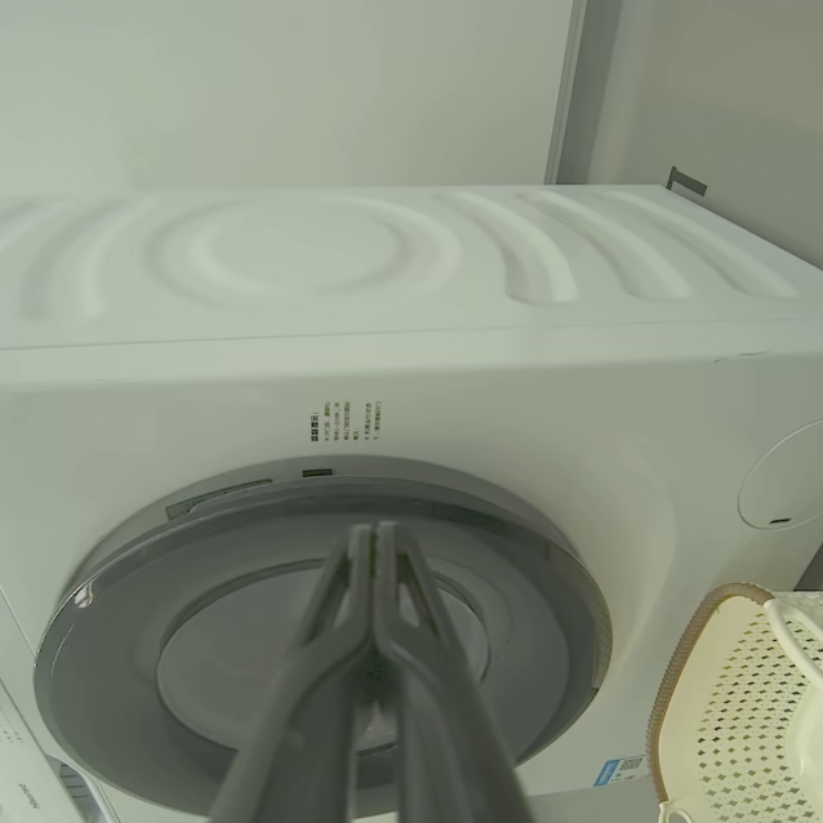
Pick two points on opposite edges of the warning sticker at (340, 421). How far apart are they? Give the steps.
Actual span ≈ 4.4 cm
Endpoints: (310, 421), (382, 421)
Span in the image = 382 - 310 = 72 px
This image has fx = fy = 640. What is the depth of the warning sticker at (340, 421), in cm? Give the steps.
Distance = focal length * actual span / span in the image = 640 * 4.4 / 72 = 39.1 cm
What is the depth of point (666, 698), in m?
0.599
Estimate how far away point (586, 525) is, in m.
0.468
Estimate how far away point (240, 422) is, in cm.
38.6
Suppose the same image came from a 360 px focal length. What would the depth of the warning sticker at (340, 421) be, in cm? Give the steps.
Distance = focal length * actual span / span in the image = 360 * 4.4 / 72 = 22.0 cm
